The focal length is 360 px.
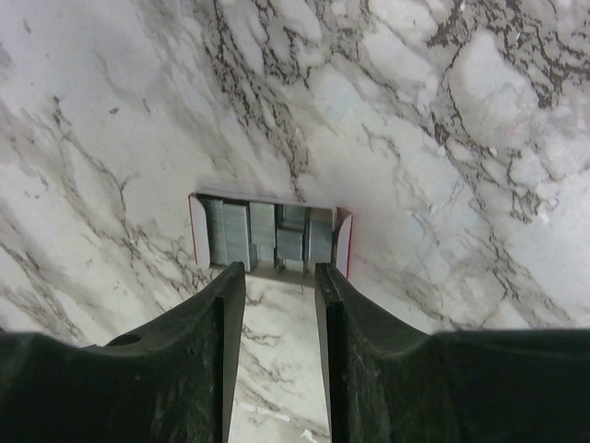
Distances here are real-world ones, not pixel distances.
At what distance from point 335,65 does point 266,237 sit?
0.079 meters

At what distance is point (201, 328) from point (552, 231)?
0.130 meters

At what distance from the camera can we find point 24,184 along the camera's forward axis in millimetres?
216

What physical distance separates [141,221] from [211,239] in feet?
0.162

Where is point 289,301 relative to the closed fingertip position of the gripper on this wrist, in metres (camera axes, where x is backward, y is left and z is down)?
(-0.039, -0.003, 0.022)

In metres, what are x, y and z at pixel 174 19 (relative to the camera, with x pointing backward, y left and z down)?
(-0.147, 0.050, -0.083)

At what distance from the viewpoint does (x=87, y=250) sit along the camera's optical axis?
0.222 meters

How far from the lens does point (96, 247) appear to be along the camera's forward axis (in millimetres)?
219

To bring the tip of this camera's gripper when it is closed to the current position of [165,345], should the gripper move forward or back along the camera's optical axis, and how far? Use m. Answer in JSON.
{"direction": "back", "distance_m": 0.081}

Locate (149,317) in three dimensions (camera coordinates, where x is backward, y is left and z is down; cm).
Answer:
(-22.9, 9.3, 6.0)

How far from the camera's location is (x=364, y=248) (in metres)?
0.162

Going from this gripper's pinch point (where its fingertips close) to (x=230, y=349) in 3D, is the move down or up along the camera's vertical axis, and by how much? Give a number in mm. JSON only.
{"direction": "down", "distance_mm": 20}

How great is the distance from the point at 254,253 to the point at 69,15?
0.136 m

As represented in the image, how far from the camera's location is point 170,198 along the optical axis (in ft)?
0.608

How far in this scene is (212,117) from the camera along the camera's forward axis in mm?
159

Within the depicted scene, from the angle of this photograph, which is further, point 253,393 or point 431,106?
point 253,393

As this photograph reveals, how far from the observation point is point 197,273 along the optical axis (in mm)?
201

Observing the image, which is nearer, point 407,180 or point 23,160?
point 407,180

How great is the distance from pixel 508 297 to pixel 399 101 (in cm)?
9.3

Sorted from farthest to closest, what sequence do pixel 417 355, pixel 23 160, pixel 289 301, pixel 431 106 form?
pixel 23 160, pixel 289 301, pixel 431 106, pixel 417 355

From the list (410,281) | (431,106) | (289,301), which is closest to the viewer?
(431,106)

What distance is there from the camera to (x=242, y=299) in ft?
0.456

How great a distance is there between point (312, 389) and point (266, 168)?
132 mm

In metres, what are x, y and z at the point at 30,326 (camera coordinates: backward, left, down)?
(-0.281, 0.208, 0.081)

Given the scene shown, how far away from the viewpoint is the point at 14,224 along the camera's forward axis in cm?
23.5

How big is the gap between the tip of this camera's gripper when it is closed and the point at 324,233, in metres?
0.026
